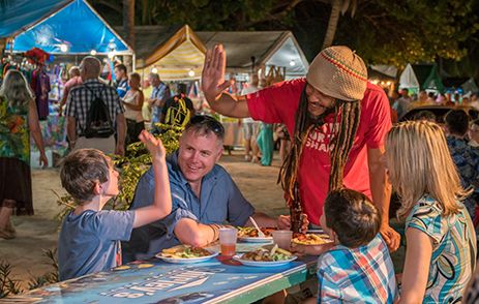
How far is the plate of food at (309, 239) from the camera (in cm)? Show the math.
Opposite edges: (291, 240), (330, 240)
Real size ≈ 22.9 cm
Apparent size = 330 - 291 = 39 px
Focal length ≈ 820 px
Depth = focal length × real size / apparent size = 820 × 22.9 / 39 = 481.5 cm
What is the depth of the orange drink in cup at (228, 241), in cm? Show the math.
Opposite edges: (228, 226), (228, 256)
Real size ≈ 16.5 cm
Apparent size = 256 - 226 = 30 px
Depth = focal length × real size / apparent size = 820 × 16.5 / 30 = 451.0 cm
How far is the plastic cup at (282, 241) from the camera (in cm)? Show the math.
Opposite edges: (271, 235), (292, 235)
Real size ≈ 11.7 cm
Apparent size = 292 - 271 = 21 px
Depth = focal length × real size / apparent size = 820 × 11.7 / 21 = 456.9 cm
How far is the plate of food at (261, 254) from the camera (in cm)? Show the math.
Opposite edges: (233, 259), (294, 254)
Real size ≈ 32.5 cm
Apparent size = √((294 - 233)² + (259 - 254)²) = 61 px
Depth = focal length × real size / apparent size = 820 × 32.5 / 61 = 436.9 cm
